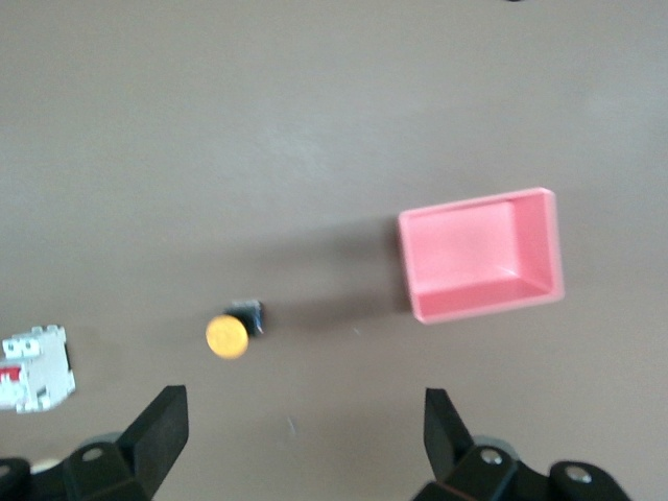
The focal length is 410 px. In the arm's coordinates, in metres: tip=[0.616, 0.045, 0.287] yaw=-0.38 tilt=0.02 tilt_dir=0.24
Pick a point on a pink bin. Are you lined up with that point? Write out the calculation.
Pink bin: pixel (481, 256)
Going straight down, the gripper lands at: (320, 278)
Offset right in the image ≈ 0.183 m
Offset up in the image ≈ 0.022 m
Image right, in the arm's axes = (cos(yaw), sin(yaw)) = (cos(-0.38), sin(-0.38)) = (0.929, -0.371)
Image up, in the arm's axes = (-sin(yaw), cos(yaw)) = (0.371, 0.929)
Move = offset right × image right + offset up × image up = 0.183 × (0.929, -0.371) + 0.022 × (0.371, 0.929) = (0.178, -0.047) m
Target = tip + move = (0.616, 0.045) + (0.178, -0.047) = (0.794, -0.002) m
Length of the move = √(0.178² + (-0.047)²) = 0.184 m
Lined up (within 0.02 m)? 0.184 ≥ 0.02, so no
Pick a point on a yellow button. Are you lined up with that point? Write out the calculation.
Yellow button: pixel (225, 333)
Going straight down, the gripper lands at: (320, 278)
Offset right in the image ≈ -0.087 m
Offset up in the image ≈ -0.037 m
Image right, in the arm's axes = (cos(yaw), sin(yaw)) = (cos(-0.38), sin(-0.38)) = (0.929, -0.371)
Image up, in the arm's axes = (-sin(yaw), cos(yaw)) = (0.371, 0.929)
Move = offset right × image right + offset up × image up = -0.087 × (0.929, -0.371) + (-0.037) × (0.371, 0.929) = (-0.095, -0.002) m
Target = tip + move = (0.616, 0.045) + (-0.095, -0.002) = (0.521, 0.043) m
Length of the move = √((-0.095)² + (-0.002)²) = 0.095 m
Lined up (within 0.02 m)? 0.095 ≥ 0.02, so no
